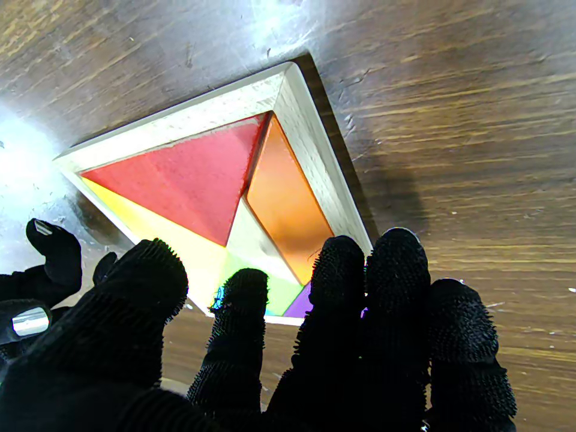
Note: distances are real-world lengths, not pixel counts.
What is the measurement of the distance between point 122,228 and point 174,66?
0.413 feet

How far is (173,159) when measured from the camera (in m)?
0.154

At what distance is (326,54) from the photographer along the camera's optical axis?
0.349ft

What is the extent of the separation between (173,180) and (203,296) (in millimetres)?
117

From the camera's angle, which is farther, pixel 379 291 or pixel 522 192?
pixel 522 192

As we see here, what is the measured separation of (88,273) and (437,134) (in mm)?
347

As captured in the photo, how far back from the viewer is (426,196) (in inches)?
5.10

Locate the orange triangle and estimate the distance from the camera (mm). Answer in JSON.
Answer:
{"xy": [284, 207], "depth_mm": 149}

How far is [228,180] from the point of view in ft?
0.493

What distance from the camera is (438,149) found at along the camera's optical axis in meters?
0.114

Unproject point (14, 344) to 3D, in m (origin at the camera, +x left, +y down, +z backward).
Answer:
(0.165, 0.078, -0.197)

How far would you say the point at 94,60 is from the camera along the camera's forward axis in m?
0.142

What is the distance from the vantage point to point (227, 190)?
0.154 meters

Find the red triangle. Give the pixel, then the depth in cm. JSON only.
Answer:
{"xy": [186, 176], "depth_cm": 15.9}

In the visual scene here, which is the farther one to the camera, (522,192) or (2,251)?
(2,251)

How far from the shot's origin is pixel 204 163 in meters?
0.148

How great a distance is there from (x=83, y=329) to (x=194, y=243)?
0.451ft

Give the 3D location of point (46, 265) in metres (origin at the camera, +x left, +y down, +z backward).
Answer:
(0.168, 0.035, -0.230)

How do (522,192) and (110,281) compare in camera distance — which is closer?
(110,281)
